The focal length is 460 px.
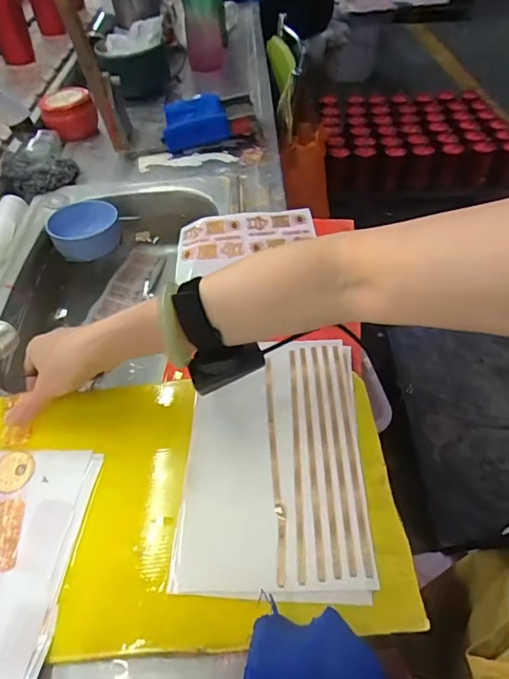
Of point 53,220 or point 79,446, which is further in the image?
point 53,220

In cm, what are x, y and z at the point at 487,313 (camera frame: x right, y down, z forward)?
(13.8, -1.6, 27.5)

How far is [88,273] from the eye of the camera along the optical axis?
0.801 m

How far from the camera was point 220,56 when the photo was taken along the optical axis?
3.980ft

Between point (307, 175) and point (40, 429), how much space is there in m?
0.782

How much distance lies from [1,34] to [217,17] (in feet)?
1.784

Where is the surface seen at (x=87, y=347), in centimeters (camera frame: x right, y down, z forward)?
(-14.5, 0.7, 40.1)

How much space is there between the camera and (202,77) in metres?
1.159

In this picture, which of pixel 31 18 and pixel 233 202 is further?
pixel 31 18

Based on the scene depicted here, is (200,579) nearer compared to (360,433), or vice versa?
(200,579)

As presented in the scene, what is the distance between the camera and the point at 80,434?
0.456 metres

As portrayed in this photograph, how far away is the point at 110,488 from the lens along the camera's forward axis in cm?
42.5

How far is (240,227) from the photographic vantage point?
2.252 ft

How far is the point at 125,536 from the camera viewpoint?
39.7cm

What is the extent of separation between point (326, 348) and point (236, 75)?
1.026 meters

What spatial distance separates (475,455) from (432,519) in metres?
0.199

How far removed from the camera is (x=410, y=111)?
223.8 cm

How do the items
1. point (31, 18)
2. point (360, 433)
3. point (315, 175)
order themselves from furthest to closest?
point (31, 18)
point (315, 175)
point (360, 433)

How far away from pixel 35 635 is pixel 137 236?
0.591 m

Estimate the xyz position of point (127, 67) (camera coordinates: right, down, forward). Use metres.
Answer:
(-0.278, -0.593, 1.008)

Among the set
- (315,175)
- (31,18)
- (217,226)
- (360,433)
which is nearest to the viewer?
(360,433)

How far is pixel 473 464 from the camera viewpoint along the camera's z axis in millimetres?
1077

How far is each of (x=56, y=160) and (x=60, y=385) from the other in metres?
0.562
